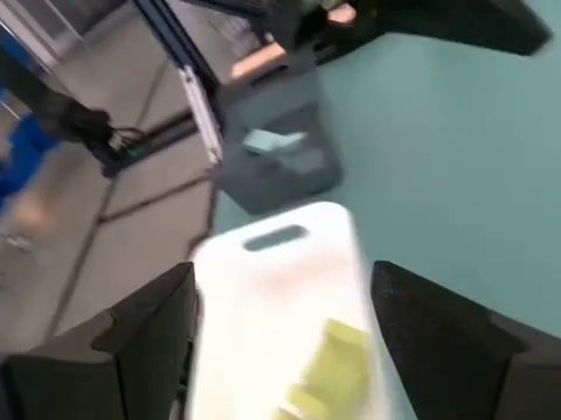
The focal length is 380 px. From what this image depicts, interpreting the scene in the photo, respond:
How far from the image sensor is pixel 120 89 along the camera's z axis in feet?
10.488

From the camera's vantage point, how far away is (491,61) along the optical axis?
1.411 feet

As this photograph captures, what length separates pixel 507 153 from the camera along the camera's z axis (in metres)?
0.350

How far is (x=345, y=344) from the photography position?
11.60 inches

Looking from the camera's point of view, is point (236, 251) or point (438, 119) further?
point (438, 119)

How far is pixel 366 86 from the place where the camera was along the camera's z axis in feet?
1.694

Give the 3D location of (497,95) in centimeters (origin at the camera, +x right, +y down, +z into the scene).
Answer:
(21.3, -11.4, 39.6)

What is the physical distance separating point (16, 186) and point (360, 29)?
2.663 meters

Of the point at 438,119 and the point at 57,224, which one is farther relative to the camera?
the point at 57,224

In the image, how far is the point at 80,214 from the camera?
7.481 feet

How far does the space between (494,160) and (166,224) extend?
158.4 centimetres

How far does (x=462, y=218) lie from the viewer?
331 mm

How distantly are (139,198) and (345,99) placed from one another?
5.753 feet

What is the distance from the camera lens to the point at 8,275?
87.98 inches

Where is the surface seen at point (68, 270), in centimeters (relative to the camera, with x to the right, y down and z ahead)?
(-114.2, 32.4, 193.1)

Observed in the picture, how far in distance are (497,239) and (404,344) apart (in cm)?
25.5

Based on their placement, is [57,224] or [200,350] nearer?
[200,350]

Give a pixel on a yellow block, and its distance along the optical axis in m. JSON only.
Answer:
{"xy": [334, 359], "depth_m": 0.290}
